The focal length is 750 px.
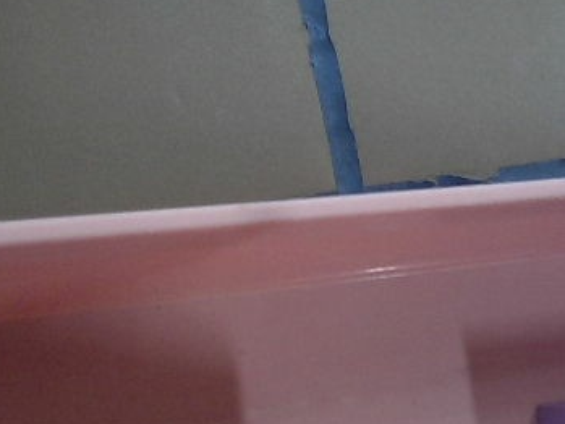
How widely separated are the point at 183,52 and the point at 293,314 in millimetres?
95

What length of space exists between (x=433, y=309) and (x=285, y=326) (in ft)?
0.175

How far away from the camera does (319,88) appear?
267mm

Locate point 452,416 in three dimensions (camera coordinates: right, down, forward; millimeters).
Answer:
(58, 70, 252)

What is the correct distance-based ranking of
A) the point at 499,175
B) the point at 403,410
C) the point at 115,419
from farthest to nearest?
1. the point at 499,175
2. the point at 403,410
3. the point at 115,419

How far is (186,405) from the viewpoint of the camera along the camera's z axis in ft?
0.765

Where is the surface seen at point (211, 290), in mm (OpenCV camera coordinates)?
(-22, 24, 232)

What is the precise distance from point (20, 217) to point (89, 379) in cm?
5.4

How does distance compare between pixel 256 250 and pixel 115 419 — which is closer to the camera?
pixel 256 250

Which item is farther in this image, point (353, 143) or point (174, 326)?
point (353, 143)

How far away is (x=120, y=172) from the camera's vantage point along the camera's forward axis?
245 millimetres

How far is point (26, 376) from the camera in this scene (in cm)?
22.4

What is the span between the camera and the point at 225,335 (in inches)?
9.46

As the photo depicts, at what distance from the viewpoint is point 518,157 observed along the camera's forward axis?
281 millimetres

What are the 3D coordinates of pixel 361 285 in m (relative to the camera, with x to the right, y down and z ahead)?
(0.027, 0.025, 0.254)

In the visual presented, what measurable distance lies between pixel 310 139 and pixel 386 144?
28mm

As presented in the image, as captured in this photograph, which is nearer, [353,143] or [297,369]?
[297,369]

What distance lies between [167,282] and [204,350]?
0.136 feet

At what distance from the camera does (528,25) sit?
0.961 ft

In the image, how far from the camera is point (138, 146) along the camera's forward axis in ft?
0.813

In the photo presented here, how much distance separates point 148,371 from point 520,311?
133 mm

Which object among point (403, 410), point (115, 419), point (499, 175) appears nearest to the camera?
point (115, 419)

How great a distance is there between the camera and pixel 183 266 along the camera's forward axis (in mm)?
182
